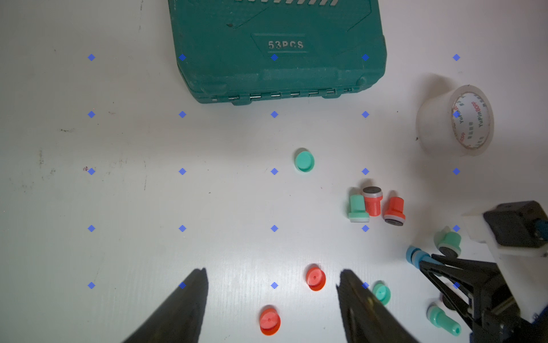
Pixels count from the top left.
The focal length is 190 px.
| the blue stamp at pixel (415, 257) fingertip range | 29.3 centimeters. |
